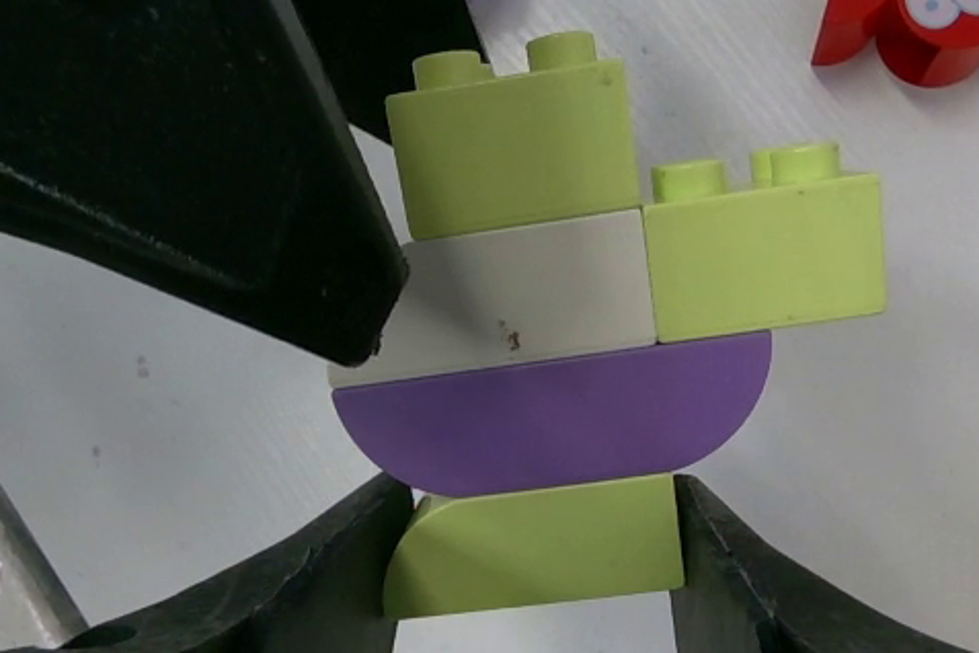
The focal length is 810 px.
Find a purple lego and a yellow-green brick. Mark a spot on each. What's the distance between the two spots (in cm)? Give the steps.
Purple lego: at (629, 413), depth ≈ 11.4 cm
Yellow-green brick: at (520, 148), depth ≈ 10.6 cm
Difference across the image ≈ 3.8 cm
Depth difference = 11.4 − 10.6 = 0.8 cm
Distance = √(difference across the image² + depth difference²) = √(3.8² + 0.8²) = 3.9 cm
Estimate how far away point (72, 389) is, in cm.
33.3
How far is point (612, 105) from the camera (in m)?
0.105
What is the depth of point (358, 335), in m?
0.080
